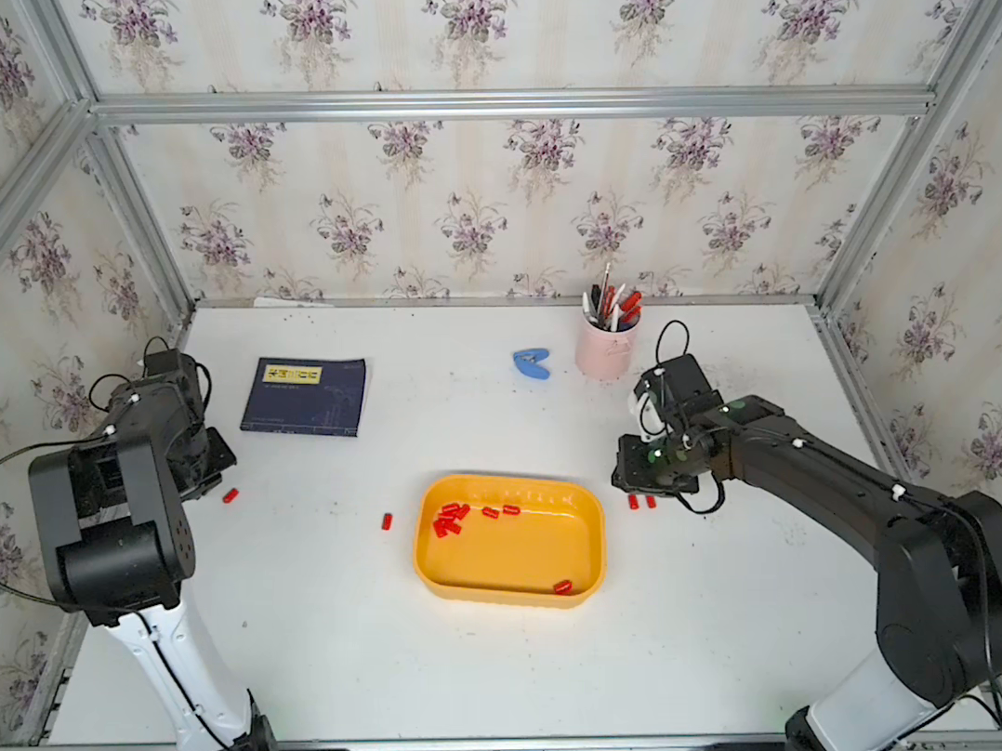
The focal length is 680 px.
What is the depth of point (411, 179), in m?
1.087
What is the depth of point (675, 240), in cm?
119.0
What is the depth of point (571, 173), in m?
1.085
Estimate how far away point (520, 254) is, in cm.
119.6
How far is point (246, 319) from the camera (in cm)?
122.8
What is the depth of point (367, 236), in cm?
116.9
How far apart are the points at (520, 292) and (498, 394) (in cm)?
24.8
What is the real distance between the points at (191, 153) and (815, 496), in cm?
96.5
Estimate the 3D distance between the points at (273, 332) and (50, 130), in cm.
46.1
